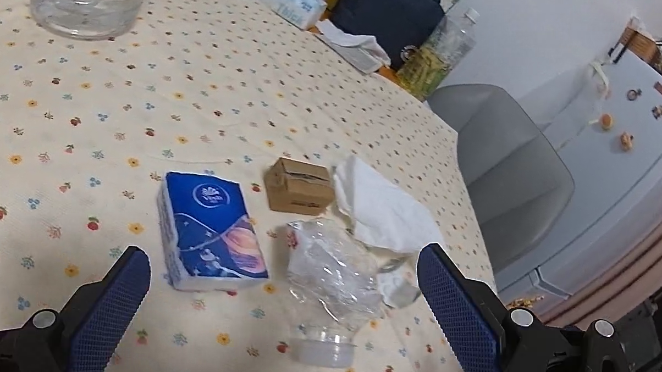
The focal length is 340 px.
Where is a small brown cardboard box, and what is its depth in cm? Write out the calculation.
Location: (297, 186)
Edges: (264, 182), (334, 192)
Size in pixels = √((334 - 264)² + (192 - 182)²) = 71 px
Actual size ≈ 5.4 cm
Distance = focal length · actual size / size in pixels = 340 · 5.4 / 71 = 25.9 cm
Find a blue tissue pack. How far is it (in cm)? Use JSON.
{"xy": [211, 237], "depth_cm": 17.9}
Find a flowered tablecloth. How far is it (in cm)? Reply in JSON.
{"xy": [7, 132], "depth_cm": 16.5}
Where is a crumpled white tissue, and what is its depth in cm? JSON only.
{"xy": [379, 209], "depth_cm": 27.4}
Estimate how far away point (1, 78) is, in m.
0.18
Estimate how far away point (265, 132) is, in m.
0.31
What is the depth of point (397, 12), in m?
0.65
